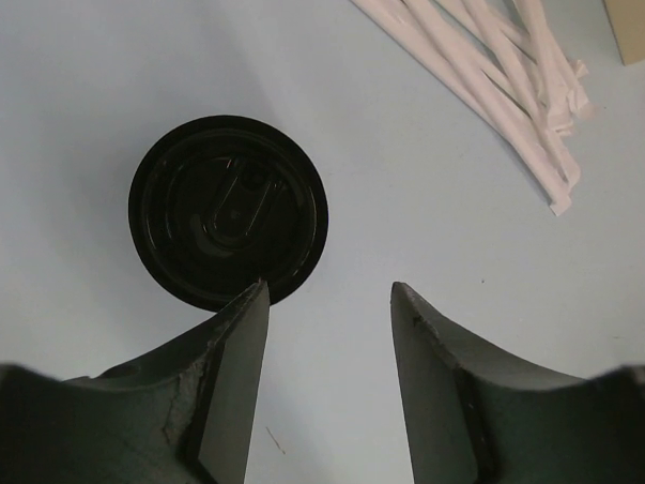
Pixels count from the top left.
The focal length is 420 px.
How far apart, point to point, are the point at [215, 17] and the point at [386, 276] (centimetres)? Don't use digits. twenty centimetres
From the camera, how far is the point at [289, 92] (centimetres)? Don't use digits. twenty-seven centimetres
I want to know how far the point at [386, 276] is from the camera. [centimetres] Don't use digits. twenty-nine centimetres
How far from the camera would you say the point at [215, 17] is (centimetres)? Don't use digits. twenty-six centimetres
